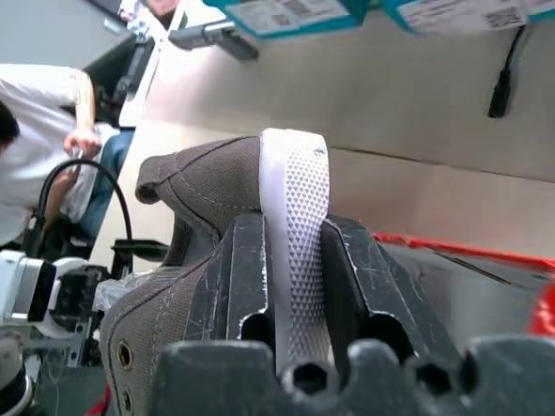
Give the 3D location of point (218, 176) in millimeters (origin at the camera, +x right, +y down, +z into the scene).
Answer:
(-20, -11, 126)

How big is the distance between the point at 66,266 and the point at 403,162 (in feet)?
0.974

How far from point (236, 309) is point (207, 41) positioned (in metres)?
0.473

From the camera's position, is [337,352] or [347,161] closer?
[337,352]

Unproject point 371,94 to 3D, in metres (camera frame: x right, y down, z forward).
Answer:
(0.086, -0.105, 0.345)

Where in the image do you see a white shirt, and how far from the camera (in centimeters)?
(26, 164), 106.7 centimeters

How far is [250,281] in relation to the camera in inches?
2.61

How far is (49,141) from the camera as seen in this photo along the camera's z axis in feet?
3.581

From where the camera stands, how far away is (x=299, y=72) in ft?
1.354

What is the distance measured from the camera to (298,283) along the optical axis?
0.298ft

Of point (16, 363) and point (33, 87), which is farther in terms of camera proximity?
point (33, 87)

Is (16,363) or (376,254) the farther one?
(16,363)

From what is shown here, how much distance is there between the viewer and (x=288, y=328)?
0.089m

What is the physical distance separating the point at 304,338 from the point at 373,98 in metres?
0.297

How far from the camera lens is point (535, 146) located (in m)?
0.247

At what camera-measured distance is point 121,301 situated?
0.132 m

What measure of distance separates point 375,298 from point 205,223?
0.254ft

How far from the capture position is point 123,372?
125 millimetres
